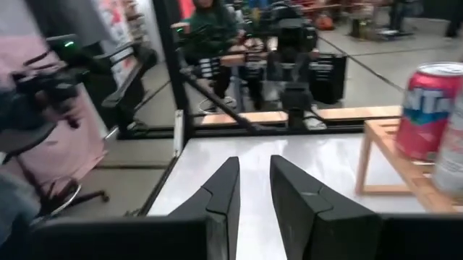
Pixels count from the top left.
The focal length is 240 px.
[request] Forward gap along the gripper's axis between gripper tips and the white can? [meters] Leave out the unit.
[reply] 0.128
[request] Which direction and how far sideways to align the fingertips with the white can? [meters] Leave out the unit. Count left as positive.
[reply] -0.228
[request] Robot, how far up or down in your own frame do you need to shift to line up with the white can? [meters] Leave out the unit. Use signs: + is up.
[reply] -0.083
